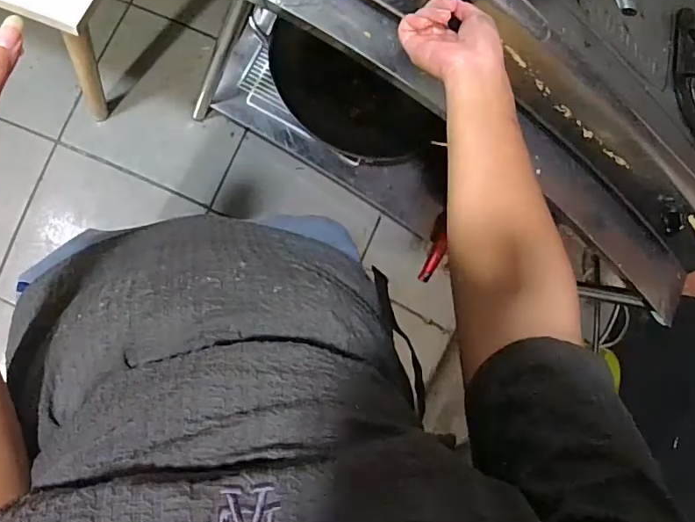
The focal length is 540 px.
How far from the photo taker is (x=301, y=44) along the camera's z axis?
1132mm

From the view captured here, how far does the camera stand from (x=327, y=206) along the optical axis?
1.362 m

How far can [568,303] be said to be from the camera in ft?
1.188

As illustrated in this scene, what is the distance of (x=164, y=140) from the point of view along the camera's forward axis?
4.134ft

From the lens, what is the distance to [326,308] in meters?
0.372

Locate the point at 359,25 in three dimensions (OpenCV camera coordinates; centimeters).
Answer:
(2.8, -26.9, 58.5)

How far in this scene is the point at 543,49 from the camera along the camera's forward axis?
0.551m

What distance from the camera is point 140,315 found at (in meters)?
0.323

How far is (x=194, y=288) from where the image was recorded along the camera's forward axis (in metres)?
0.344

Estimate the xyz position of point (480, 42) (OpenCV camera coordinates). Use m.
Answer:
(0.127, -0.190, 0.441)

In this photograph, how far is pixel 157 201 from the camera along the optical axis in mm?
1278

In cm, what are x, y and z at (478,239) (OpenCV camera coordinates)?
(9.5, -1.7, 38.2)
